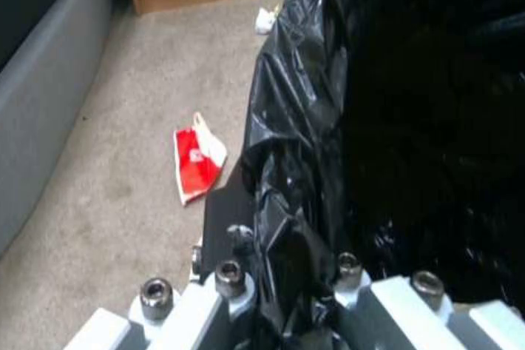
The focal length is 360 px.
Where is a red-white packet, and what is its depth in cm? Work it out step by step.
Pixel: (200, 151)
Edge pixels: (175, 159), (225, 156)
Size in the image = √((225 − 175)² + (159 − 156)²) = 50 px
Real size ≈ 9.6 cm
Depth = focal length × real size ÷ size in the image = 360 × 9.6 ÷ 50 = 69.1 cm
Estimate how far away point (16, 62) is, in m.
0.666
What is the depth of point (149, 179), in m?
0.706
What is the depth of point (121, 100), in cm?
89.1
